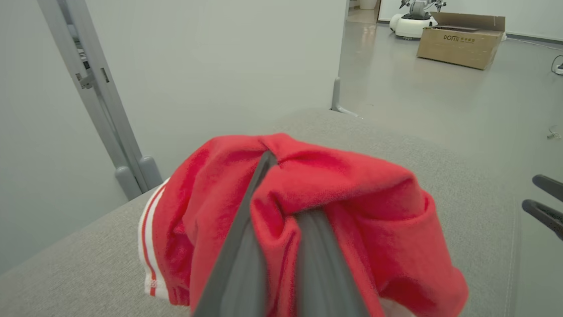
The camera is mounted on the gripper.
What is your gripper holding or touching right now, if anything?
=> It is holding a piece of red cloth.
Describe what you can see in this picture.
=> A gripper has hold of bunched red fabric with a white striped edge above a speckled grey surface, with pale panels and a shiny floor behind it.
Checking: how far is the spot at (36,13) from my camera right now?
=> About 41.0cm from the camera.
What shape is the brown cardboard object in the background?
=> Rectangular, like a box
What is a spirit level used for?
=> It is used to check whether a surface is perfectly horizontal or vertical.
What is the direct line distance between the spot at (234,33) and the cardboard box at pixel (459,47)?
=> 224.1cm
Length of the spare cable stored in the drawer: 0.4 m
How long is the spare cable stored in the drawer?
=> 0.4 m
